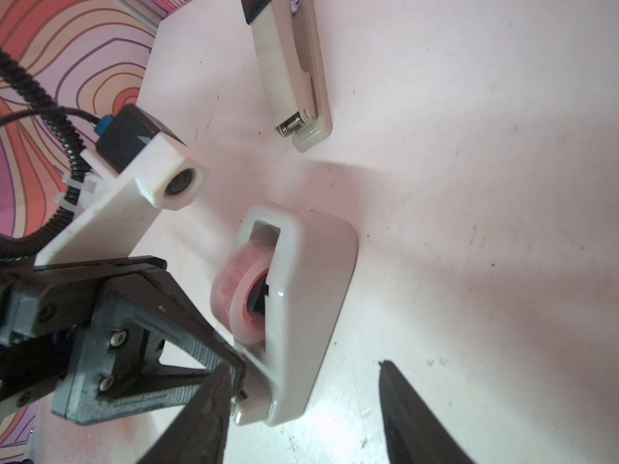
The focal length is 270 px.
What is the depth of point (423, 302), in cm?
13.7
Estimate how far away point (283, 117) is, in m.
0.18
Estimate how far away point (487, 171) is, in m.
0.13
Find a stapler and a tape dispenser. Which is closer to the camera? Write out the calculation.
Stapler: pixel (292, 75), depth ≈ 18.4 cm
Tape dispenser: pixel (310, 283), depth ≈ 14.5 cm
Comparison: 14.5 < 18.4
Closer to the camera: tape dispenser
